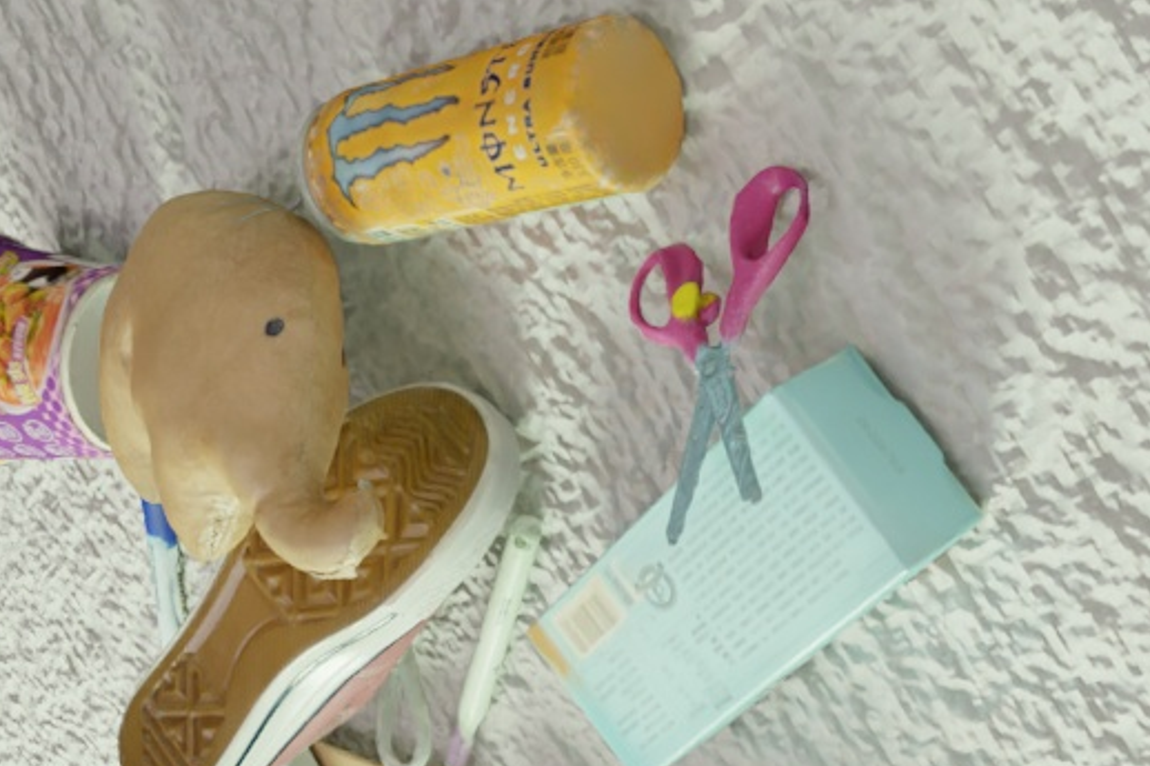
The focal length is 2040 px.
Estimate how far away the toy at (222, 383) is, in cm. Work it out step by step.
Edges: (231, 190), (300, 571)
Physical span parallel to the image plane ≈ 15.0 cm
Span in the image = √((300 - 231)² + (571 - 190)²) = 387 px
Depth = focal length · physical span / span in the image = 2040 · 15.0 / 387 = 79.1 cm
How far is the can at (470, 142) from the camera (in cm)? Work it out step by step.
Edges: (302, 172), (683, 89)
Physical span parallel to the image plane ≈ 13.7 cm
Span in the image = √((683 - 302)² + (172 - 89)²) = 390 px
Depth = focal length · physical span / span in the image = 2040 · 13.7 / 390 = 71.7 cm
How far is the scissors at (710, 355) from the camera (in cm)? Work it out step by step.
Edges: (736, 194), (676, 543)
Physical span parallel to the image plane ≈ 11.5 cm
Span in the image = √((736 - 676)² + (543 - 194)²) = 354 px
Depth = focal length · physical span / span in the image = 2040 · 11.5 / 354 = 66.3 cm
